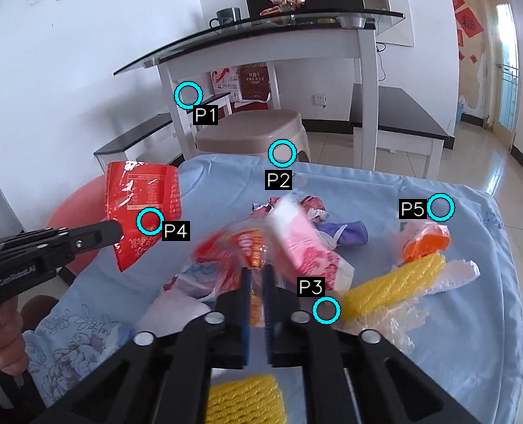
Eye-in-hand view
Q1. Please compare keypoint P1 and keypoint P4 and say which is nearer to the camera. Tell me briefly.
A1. Keypoint P4 is closer to the camera.

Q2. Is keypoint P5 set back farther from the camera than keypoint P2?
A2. no

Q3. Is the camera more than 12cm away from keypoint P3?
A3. yes

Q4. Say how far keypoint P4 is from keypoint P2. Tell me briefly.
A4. It comes to 46.0cm.

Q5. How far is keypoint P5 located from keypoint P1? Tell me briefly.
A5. The distance is about 171.3cm.

